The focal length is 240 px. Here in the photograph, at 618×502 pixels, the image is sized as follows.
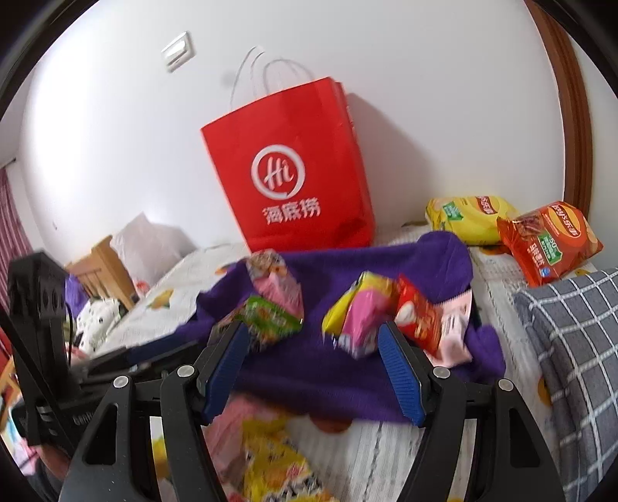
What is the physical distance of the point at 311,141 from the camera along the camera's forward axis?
0.293 meters

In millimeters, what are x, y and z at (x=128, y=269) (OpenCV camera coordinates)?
(-536, 19, 535)

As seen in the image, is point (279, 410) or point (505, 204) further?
point (505, 204)

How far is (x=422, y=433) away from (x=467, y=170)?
41.8 cm

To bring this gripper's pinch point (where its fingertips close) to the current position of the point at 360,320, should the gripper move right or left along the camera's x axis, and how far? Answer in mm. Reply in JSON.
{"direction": "right", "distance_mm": 34}

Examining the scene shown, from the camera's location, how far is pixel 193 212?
1.855ft

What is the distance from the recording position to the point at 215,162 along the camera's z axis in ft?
1.136

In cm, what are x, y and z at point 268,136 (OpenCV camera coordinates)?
(-6.5, -18.0, 30.1)

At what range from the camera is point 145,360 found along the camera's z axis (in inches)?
6.31

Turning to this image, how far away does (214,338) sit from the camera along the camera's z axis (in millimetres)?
218

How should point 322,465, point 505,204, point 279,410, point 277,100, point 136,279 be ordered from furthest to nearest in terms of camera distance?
1. point 136,279
2. point 505,204
3. point 277,100
4. point 279,410
5. point 322,465

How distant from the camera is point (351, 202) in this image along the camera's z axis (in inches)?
13.06

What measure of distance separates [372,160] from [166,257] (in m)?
0.574

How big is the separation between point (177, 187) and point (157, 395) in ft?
2.017

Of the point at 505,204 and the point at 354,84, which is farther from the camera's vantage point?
the point at 354,84

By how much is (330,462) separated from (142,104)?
0.790 metres

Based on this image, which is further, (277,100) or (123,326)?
(123,326)

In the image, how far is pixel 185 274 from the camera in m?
0.492

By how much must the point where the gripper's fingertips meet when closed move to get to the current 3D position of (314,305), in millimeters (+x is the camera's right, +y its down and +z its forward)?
(0, 15, 159)

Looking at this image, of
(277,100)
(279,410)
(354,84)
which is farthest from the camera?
(354,84)

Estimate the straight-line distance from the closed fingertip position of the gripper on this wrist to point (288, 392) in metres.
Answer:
0.072

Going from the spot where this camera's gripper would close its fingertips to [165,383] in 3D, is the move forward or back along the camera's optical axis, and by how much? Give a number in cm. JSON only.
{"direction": "back", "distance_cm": 6.7}

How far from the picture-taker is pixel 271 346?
0.244 m

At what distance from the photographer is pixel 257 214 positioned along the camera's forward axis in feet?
1.252

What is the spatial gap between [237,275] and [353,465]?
1.005 ft

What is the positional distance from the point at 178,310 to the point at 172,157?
1.282 feet

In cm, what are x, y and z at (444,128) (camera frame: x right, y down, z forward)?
(22.6, -23.4, 32.0)
